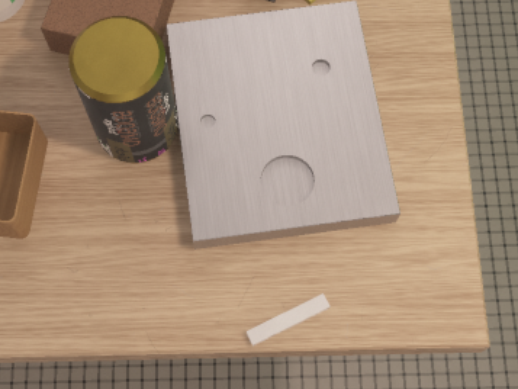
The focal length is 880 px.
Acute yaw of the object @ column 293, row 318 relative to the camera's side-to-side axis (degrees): 27
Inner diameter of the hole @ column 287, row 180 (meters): 0.041
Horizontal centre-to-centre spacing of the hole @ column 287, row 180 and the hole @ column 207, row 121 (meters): 0.078
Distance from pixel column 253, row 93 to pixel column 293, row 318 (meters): 0.178
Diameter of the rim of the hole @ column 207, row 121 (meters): 0.012
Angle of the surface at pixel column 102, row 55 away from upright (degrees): 90
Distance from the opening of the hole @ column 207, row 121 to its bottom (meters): 0.004
